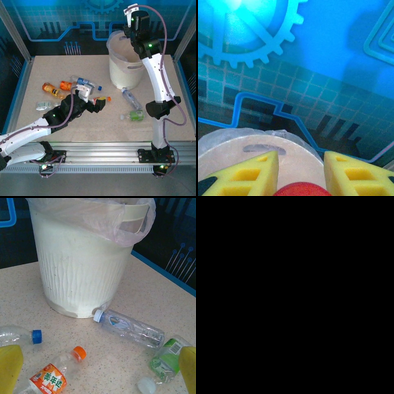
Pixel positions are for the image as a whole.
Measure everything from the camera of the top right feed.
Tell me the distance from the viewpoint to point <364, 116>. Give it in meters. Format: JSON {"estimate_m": 0.421}
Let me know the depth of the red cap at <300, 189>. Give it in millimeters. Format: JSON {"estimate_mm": 67}
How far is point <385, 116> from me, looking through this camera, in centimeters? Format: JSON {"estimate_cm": 41.9}
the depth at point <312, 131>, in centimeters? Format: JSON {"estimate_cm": 46.5}
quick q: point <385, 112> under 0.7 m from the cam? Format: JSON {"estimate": true}
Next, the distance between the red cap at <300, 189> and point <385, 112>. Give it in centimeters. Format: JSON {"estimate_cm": 41.3}
